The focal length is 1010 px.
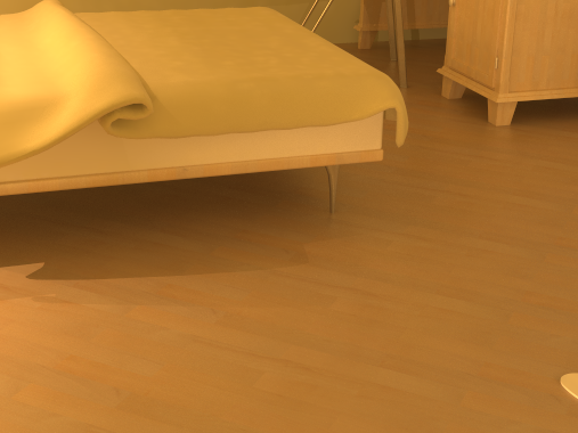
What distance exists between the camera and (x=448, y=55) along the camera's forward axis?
4107mm

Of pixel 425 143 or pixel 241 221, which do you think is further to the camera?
pixel 425 143

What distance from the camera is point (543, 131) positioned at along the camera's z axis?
3781 millimetres

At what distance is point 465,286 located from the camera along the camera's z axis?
254 cm

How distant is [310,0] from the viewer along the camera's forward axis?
4963 millimetres

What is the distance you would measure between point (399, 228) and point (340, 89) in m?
0.44

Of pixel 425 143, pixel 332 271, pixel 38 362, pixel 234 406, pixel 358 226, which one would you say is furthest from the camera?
pixel 425 143

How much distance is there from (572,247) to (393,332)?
29.1 inches

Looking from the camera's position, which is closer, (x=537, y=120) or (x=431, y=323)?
(x=431, y=323)

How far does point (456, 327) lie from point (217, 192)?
1030 millimetres

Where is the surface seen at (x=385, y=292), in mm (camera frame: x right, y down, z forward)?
(239, 186, 2496)

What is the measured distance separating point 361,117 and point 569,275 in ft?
2.25

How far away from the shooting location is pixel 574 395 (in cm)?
208

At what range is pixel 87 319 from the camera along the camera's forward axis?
2.33 m

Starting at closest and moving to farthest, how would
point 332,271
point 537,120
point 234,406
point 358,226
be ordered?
point 234,406
point 332,271
point 358,226
point 537,120

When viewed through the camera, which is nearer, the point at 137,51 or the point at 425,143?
the point at 137,51

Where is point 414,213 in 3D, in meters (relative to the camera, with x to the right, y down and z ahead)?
(0.37, -0.01, 2.98)

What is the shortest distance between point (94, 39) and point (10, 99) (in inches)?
15.8

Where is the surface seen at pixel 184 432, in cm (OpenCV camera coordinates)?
(-20, 41, 193)

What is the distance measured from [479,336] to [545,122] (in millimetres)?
1808

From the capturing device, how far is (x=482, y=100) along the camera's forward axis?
164 inches

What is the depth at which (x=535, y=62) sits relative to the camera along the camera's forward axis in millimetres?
3806

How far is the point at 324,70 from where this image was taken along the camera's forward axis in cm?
281
